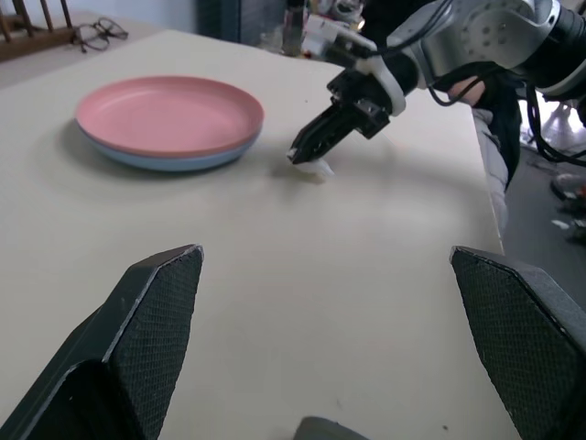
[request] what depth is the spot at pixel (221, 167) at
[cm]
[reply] 36.6
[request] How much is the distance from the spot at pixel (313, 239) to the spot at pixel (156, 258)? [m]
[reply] 0.221
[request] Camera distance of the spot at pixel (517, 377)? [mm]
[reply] 72
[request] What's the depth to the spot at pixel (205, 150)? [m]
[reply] 0.334
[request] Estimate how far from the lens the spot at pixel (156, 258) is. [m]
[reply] 0.086
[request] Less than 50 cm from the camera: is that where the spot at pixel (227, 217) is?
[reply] Yes
